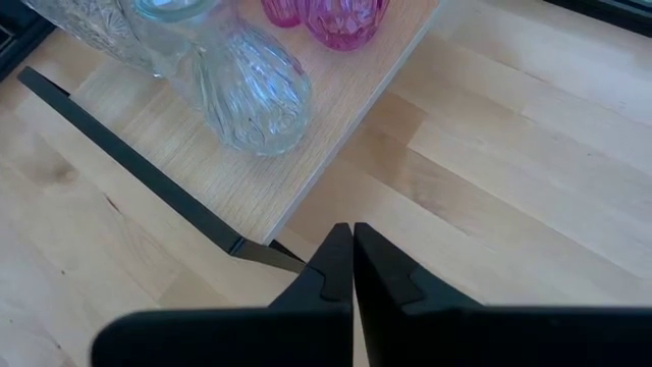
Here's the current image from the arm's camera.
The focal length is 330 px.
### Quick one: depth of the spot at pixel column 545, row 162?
32.6cm

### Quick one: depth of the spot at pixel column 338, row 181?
35.4cm

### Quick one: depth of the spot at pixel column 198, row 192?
21.0cm

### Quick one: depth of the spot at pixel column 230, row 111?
16.3cm

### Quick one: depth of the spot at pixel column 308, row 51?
23.2cm

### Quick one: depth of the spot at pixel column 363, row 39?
21.2cm

